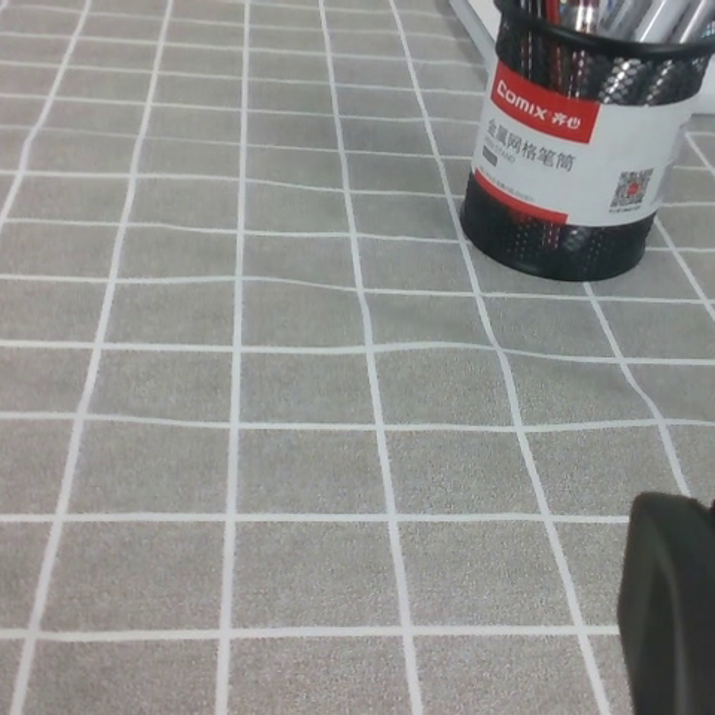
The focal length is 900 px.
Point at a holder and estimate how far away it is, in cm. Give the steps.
Pixel: (574, 163)
Edge pixels: (481, 115), (678, 147)
Apparent span = √((678 - 481)² + (147 - 115)²) = 200 px
Real span ≈ 7.4 cm
Depth = focal length · real span / apparent span = 900 · 7.4 / 200 = 33.3 cm
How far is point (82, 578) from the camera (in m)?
0.245
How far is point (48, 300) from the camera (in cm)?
33.8
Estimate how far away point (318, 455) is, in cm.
28.0
